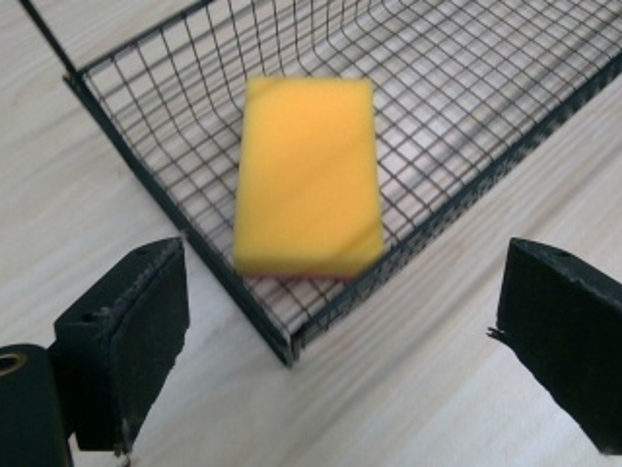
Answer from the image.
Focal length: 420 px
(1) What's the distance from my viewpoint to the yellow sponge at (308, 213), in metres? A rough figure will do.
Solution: It's about 0.20 m away.
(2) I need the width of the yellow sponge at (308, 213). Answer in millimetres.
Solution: Probably around 67 mm.
